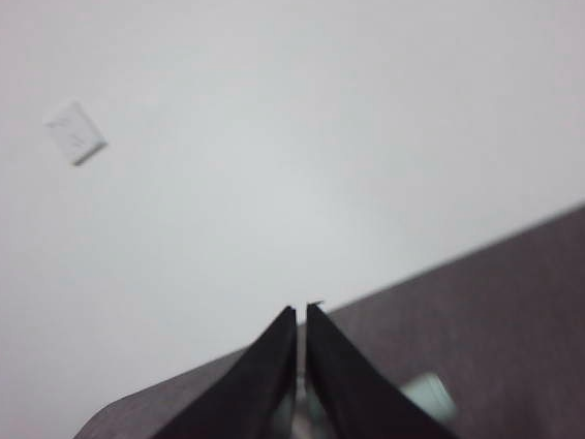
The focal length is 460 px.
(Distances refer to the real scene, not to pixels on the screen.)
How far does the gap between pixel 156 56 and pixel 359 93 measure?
1.146 ft

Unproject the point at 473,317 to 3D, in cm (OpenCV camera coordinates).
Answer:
(23.6, 12.8, 60.9)

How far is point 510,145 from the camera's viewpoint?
696 mm

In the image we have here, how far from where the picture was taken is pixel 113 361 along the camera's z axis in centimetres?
104.8

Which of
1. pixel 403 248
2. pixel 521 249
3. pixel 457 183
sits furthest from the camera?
pixel 403 248

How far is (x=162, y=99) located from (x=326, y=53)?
0.297 m

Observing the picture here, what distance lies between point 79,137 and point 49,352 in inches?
20.65

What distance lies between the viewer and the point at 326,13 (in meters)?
0.698

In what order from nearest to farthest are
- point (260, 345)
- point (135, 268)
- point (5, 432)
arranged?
point (260, 345), point (135, 268), point (5, 432)

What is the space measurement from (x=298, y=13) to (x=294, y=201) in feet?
0.999

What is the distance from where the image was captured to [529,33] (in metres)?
0.635

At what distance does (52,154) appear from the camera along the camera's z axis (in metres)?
0.901

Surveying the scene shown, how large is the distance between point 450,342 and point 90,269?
2.379ft

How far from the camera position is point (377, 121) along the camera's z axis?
28.86 inches

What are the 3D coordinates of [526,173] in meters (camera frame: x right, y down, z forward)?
(0.356, -0.071, 0.705)

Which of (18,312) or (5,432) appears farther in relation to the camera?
(5,432)

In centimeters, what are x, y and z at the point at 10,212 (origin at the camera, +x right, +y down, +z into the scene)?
(-57.5, -1.5, 96.5)

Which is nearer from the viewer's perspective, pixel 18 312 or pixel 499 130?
pixel 499 130

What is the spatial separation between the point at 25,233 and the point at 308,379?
3.365 ft

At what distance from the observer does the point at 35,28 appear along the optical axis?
2.722 ft

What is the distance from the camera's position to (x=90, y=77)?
32.75 inches

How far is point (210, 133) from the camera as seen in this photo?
2.661ft

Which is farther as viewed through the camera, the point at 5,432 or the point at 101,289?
the point at 5,432
